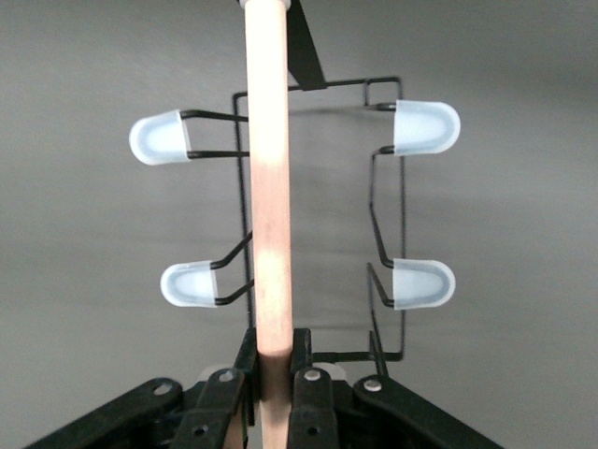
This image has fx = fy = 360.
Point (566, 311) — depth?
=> 40.9 cm
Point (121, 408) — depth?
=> 10.3 cm
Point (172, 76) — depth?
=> 35.3 cm
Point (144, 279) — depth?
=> 40.7 cm
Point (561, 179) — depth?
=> 37.2 cm
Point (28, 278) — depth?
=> 40.9 cm
